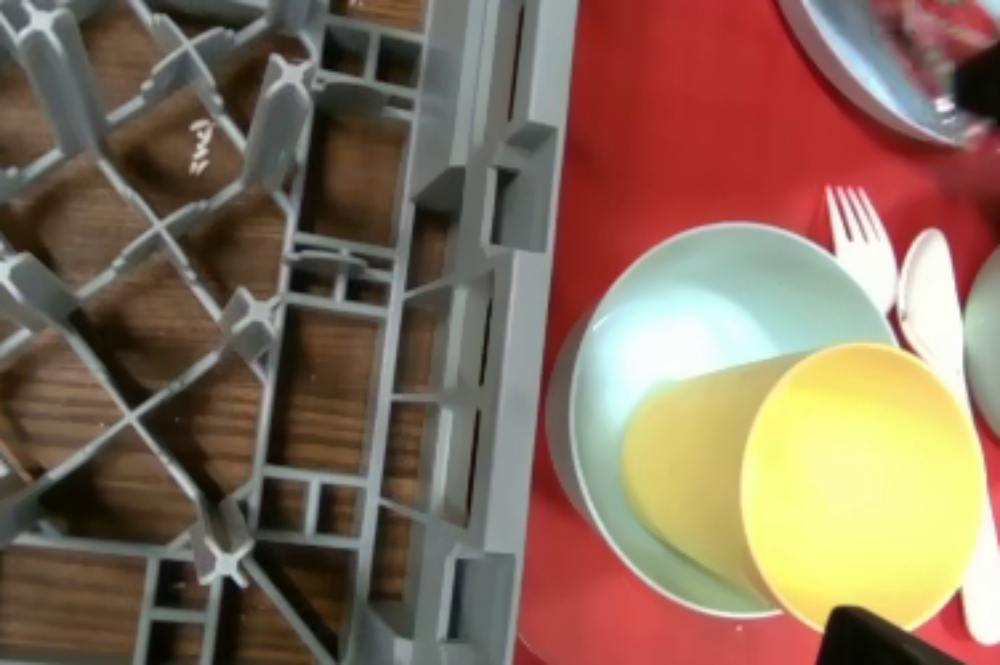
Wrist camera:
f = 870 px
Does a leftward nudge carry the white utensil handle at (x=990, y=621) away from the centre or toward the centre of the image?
toward the centre
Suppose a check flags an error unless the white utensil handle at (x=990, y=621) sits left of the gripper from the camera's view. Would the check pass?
no
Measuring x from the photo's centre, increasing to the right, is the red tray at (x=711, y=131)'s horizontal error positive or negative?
positive
